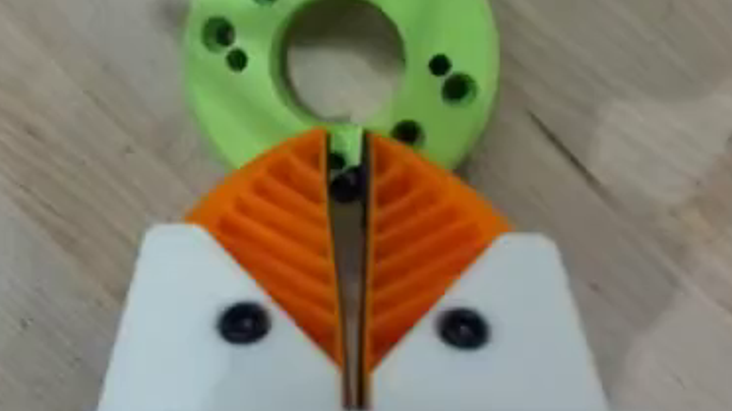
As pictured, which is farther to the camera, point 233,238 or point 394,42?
point 394,42

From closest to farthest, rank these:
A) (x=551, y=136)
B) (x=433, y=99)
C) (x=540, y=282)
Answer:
(x=540, y=282), (x=433, y=99), (x=551, y=136)

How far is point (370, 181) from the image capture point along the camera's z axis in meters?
0.18

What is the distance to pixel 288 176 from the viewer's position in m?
0.18

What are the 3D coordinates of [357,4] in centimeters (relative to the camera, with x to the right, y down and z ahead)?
(-0.3, -6.1, 21.6)

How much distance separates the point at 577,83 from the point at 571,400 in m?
0.12

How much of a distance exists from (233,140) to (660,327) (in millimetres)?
144

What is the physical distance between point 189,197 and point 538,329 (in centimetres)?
13.0

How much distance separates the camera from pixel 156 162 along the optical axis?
0.23m

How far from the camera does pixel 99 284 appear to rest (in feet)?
0.77

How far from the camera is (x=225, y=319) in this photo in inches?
5.60

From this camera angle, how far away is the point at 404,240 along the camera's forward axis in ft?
0.54

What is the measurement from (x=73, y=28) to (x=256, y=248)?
11.2 centimetres

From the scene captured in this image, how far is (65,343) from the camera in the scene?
23.9cm

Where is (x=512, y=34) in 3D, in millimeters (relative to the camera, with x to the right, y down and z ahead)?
(45, -53, 219)

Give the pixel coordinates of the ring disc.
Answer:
(345, 34)

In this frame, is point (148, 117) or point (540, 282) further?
point (148, 117)

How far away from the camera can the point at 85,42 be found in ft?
0.73
